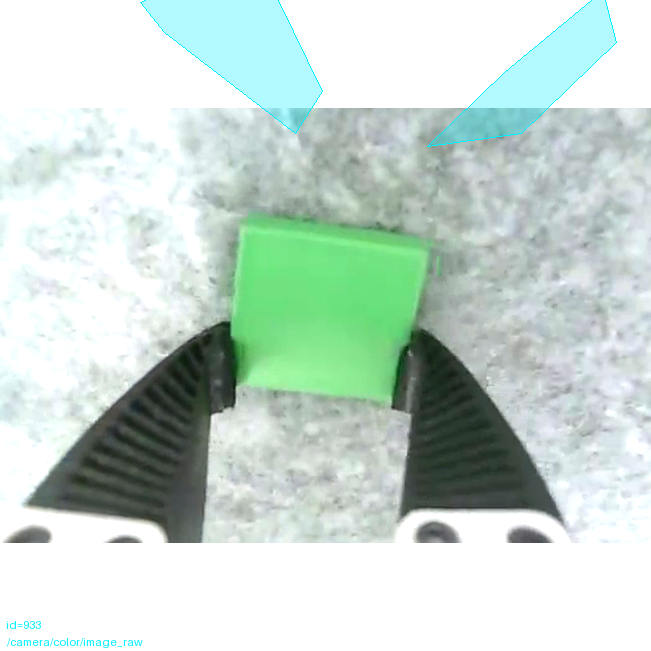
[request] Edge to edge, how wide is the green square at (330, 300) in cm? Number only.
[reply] 3.7
